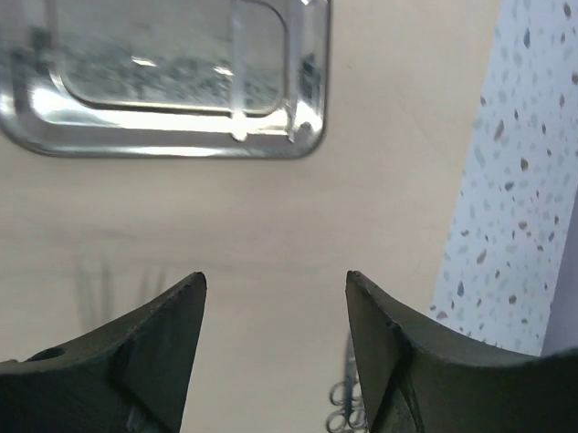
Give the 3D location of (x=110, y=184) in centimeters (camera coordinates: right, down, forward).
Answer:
(-13.3, -2.4, 26.7)

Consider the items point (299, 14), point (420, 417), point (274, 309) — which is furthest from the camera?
point (274, 309)

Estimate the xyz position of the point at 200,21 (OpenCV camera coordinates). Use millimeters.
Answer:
(-68, -149, 272)

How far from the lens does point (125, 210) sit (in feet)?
0.901

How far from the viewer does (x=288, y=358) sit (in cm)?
36.4

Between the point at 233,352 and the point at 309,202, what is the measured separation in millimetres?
159

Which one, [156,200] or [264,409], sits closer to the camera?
[156,200]

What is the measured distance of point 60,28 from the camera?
23.7cm

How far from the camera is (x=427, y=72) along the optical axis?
1.223 ft

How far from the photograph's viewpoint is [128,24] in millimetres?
252

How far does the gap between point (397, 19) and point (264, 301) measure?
304 millimetres

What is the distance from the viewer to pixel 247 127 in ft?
0.989

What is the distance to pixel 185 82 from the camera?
27.5 cm

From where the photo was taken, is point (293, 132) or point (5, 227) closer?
point (5, 227)

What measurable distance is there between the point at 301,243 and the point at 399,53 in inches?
8.43

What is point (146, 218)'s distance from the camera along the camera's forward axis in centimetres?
28.2

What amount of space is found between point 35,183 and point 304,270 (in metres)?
0.231

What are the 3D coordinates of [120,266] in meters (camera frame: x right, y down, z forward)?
(-0.132, 0.040, 0.281)

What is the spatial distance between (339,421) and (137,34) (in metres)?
0.437

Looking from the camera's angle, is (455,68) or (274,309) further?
(455,68)

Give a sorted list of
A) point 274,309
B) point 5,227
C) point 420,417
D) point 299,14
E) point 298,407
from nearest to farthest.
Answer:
point 420,417
point 5,227
point 299,14
point 274,309
point 298,407

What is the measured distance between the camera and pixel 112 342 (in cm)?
8.0

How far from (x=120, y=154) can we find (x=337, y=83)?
0.198m
